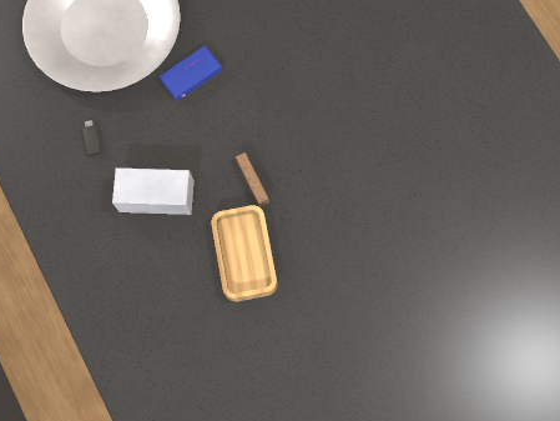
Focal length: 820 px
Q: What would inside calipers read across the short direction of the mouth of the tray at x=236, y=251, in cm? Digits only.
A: 4.4
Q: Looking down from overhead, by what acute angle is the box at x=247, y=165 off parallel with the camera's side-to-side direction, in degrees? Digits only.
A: 65
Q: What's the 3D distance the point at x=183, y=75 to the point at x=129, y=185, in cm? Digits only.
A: 14.0
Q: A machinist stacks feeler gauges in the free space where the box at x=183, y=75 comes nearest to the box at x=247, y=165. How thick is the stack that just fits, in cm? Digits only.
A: 9.4
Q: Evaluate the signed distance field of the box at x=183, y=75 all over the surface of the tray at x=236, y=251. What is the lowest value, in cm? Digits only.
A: 13.7
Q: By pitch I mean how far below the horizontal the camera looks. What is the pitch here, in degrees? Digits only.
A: 71
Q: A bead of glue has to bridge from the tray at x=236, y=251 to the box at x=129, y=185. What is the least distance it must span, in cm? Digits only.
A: 2.5
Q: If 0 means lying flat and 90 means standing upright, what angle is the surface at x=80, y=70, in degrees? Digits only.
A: 23
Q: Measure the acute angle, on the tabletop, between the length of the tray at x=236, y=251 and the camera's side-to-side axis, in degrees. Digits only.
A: 80
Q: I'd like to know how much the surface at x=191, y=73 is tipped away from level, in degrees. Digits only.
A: 0
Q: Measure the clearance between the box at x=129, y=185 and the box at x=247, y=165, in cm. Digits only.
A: 4.9
